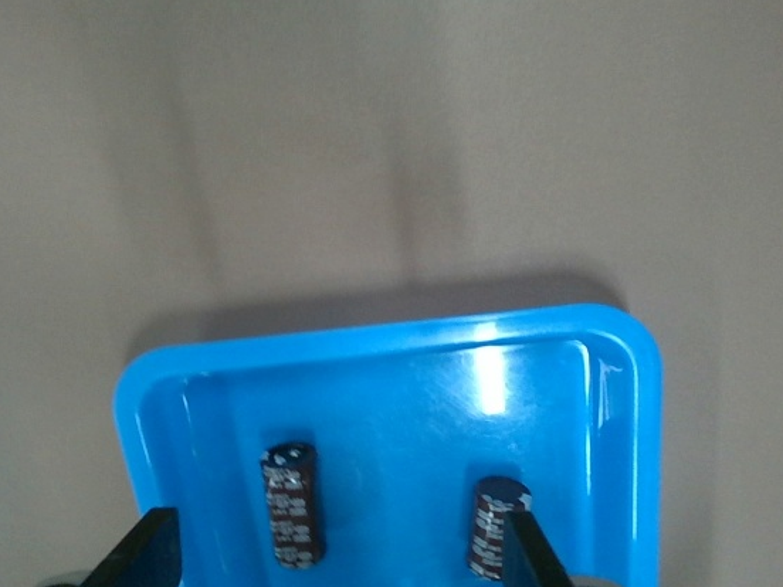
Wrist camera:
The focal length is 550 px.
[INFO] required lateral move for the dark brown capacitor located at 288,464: Left.
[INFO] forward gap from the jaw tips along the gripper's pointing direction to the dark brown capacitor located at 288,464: 112 mm.
